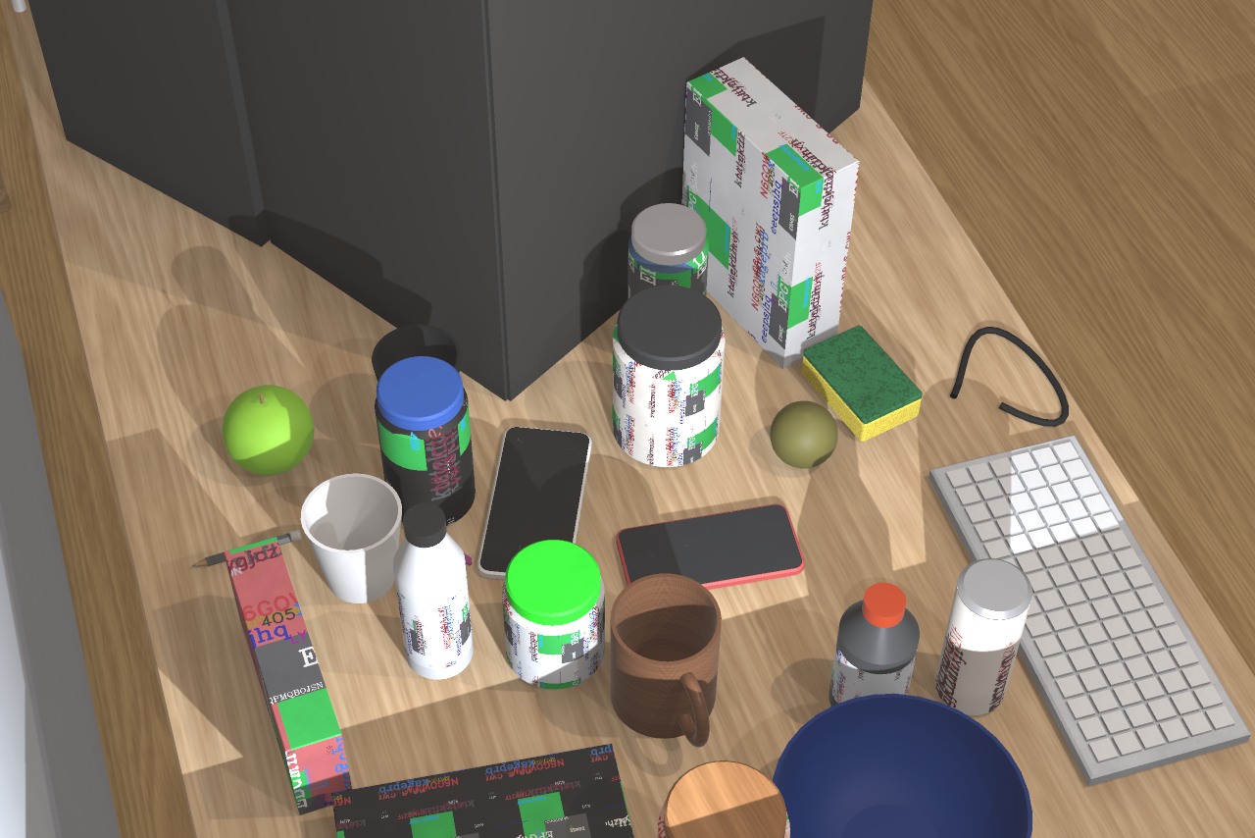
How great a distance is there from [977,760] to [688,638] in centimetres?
23.3

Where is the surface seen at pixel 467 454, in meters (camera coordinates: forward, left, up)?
(1.557, 0.126, -0.028)

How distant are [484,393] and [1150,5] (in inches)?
76.23

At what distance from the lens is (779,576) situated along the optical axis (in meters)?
1.567

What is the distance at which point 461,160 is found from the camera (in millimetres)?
1507

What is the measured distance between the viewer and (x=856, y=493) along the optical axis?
1626 millimetres

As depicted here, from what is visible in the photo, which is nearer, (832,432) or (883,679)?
(883,679)

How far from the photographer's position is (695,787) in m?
1.283

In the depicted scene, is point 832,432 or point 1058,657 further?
point 832,432

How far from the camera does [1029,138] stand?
9.915ft

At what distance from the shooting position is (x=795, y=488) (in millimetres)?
1629

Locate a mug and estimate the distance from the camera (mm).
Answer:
(665, 634), 1506 mm

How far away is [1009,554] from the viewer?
156.6 centimetres

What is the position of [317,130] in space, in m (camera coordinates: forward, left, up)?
(1.628, 0.254, 0.237)

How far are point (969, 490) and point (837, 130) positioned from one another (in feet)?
1.509

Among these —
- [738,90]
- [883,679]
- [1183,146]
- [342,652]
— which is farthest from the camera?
[1183,146]

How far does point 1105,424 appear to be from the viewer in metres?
2.654

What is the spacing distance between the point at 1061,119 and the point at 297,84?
1.731m
